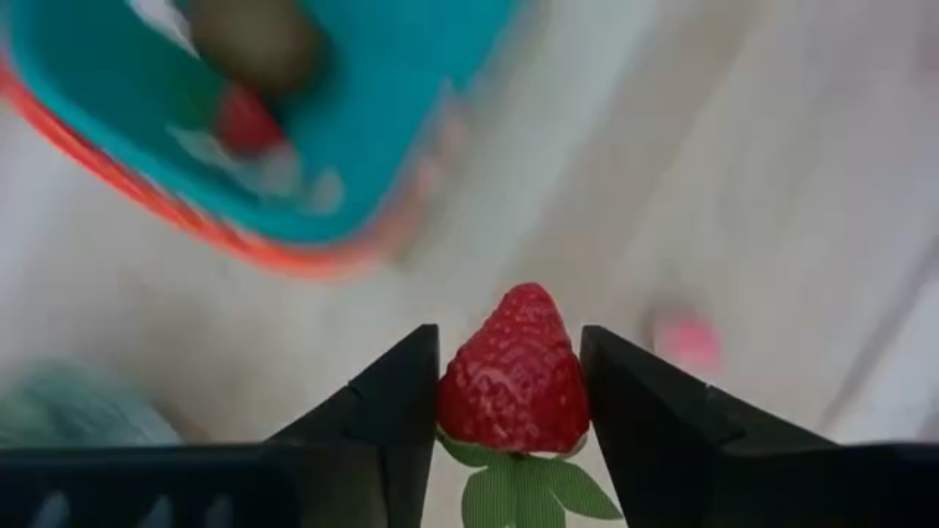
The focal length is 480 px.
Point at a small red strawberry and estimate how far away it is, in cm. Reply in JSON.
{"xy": [509, 389], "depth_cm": 8.9}
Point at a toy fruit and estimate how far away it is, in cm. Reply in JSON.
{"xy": [258, 38], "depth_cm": 20.8}
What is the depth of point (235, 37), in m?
0.206
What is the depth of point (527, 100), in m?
0.250
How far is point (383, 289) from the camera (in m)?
0.257
